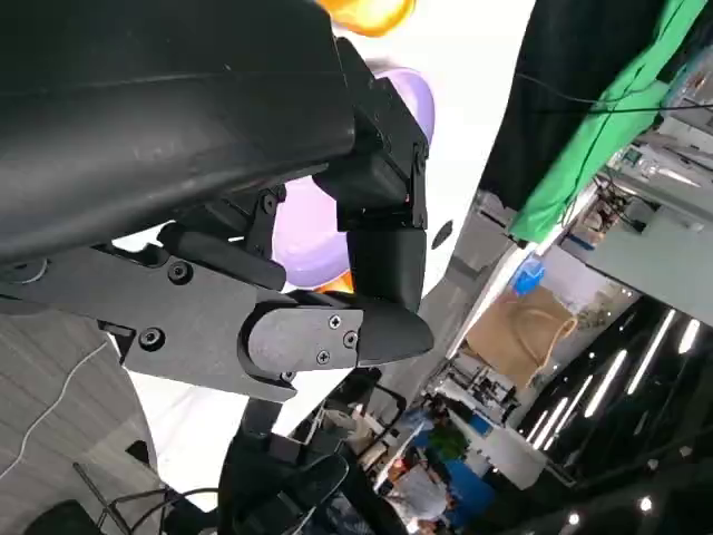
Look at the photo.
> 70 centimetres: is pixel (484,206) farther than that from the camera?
yes
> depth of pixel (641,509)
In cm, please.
387.4 centimetres
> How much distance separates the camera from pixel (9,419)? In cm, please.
114.8 centimetres
